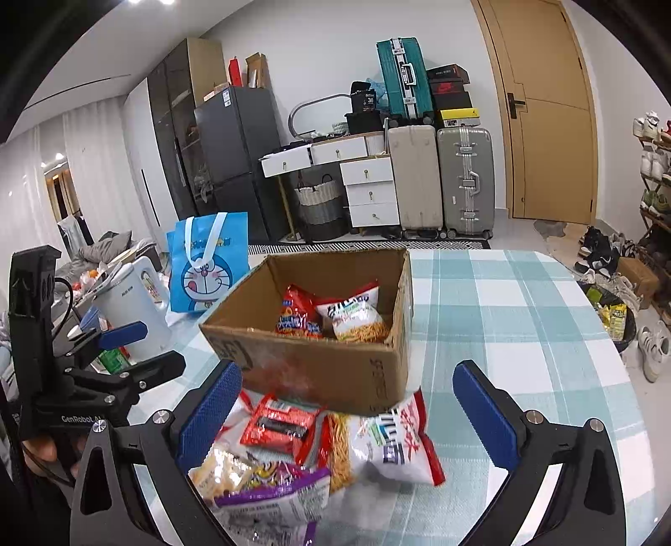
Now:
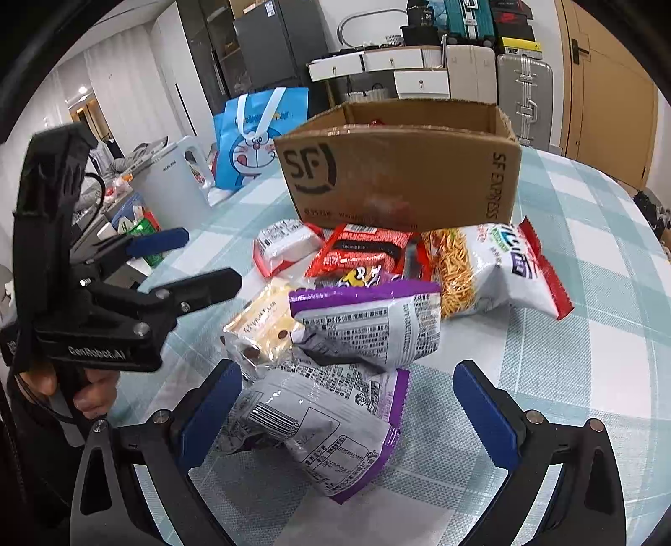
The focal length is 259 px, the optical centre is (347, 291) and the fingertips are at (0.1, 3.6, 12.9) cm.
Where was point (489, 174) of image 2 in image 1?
[370, 372]
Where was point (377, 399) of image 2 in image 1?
[288, 544]
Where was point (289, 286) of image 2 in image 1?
[228, 452]
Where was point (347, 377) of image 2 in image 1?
[264, 532]
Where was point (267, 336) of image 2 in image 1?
[217, 491]
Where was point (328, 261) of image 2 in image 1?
[254, 435]
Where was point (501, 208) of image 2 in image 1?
[389, 391]
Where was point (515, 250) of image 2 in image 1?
[389, 442]
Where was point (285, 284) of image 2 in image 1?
[225, 449]
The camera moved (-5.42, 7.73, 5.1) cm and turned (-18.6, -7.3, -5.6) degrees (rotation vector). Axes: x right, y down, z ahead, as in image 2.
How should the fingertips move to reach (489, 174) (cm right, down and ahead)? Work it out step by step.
Match in image 1: (370, 372)
Lens distortion: too large to triangulate
Depth ≈ 13.7 cm
Right of the camera ≈ 9.2 cm
Down from the camera ≈ -7.6 cm
Offset = (right, down, depth) - fingertips = (9.2, -7.6, 13.7) - (0.1, 3.6, 12.9) = (9.1, -11.2, 0.8) cm
If I closed now, would that point be between the fingertips? no
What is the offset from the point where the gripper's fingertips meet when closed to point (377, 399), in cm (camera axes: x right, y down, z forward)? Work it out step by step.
Match in image 1: (288, 544)
Lens distortion: too large to triangulate
Depth ≈ 11.8 cm
Right of the camera ≈ 1.4 cm
Down from the camera ≈ 5.3 cm
Offset = (right, down, depth) - fingertips = (1.4, 5.3, 11.8) - (0.1, 3.6, 12.9) = (1.3, 1.7, -1.1) cm
If I closed now, would that point be between the fingertips? maybe
